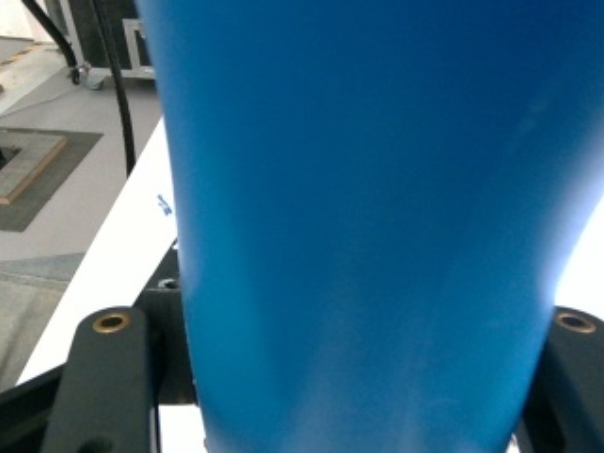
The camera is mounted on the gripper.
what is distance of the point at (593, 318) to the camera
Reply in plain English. Around 8.0 cm.
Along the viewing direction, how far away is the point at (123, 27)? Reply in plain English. Maybe 174.8 cm.
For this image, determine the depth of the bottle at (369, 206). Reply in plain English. Approximately 4.1 cm.
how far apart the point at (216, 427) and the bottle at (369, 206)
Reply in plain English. About 5.2 cm.
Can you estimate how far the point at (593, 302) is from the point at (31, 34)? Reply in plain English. About 305.2 cm.
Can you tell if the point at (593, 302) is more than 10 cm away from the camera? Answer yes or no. Yes.
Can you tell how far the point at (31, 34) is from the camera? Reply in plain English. The point at (31, 34) sits about 237.7 cm away.
